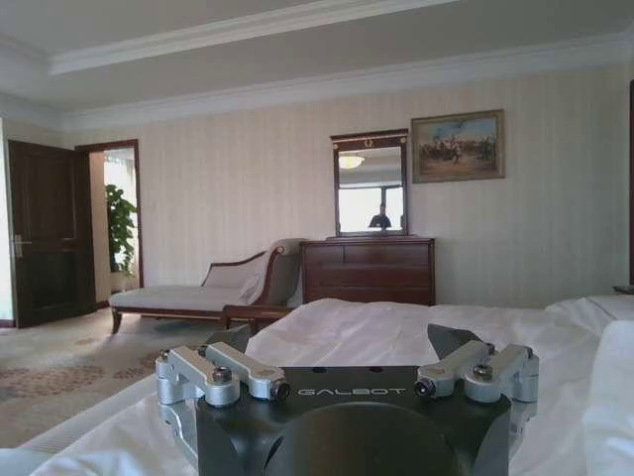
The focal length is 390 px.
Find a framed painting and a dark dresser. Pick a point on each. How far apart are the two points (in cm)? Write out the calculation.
Framed painting: pixel (457, 146), depth ≈ 352.6 cm
Dark dresser: pixel (381, 268), depth ≈ 329.1 cm
Gap in the image plane ≈ 130.6 cm
Depth gap = 352.6 − 329.1 = 23.5 cm
Total distance = √(gap in the image plane² + depth gap²) = √(130.6² + 23.5²) = 132.7 cm
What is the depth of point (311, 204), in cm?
392.5
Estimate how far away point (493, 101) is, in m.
3.434
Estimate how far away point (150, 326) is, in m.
4.004
